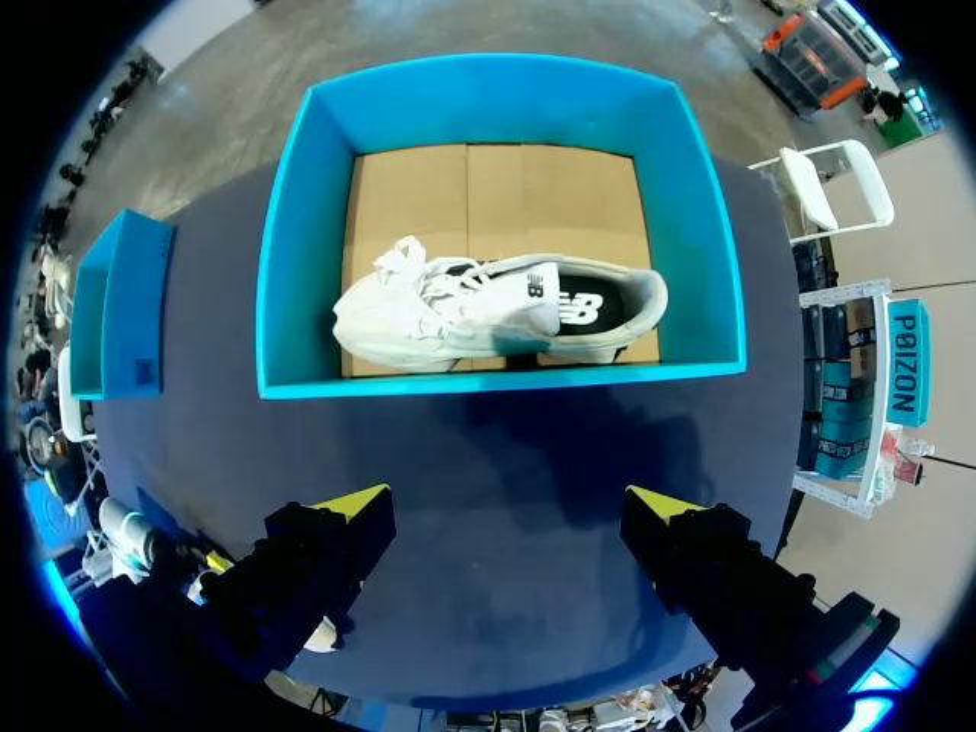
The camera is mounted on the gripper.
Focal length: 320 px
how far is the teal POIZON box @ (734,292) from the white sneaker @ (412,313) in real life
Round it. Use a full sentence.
The estimated distance from the teal POIZON box @ (734,292) to the white sneaker @ (412,313) is 10 in.

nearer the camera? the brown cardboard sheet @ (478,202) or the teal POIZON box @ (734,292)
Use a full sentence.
Comparing how far the brown cardboard sheet @ (478,202) and the teal POIZON box @ (734,292) are from the camera, the nearer is the teal POIZON box.

